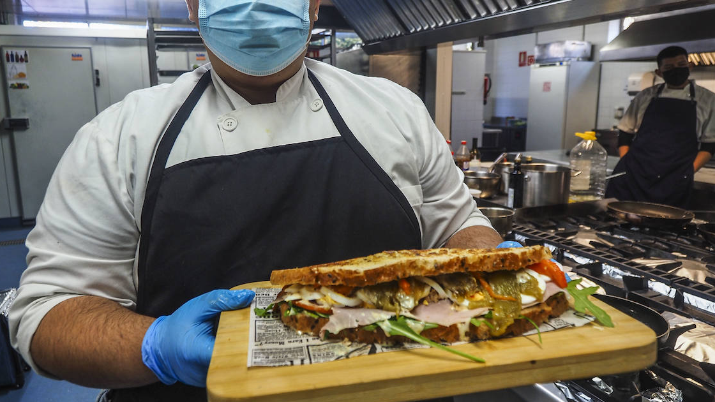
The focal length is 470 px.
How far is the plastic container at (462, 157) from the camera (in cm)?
432.8
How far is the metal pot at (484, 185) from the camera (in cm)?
332.2
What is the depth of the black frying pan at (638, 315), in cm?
145.8
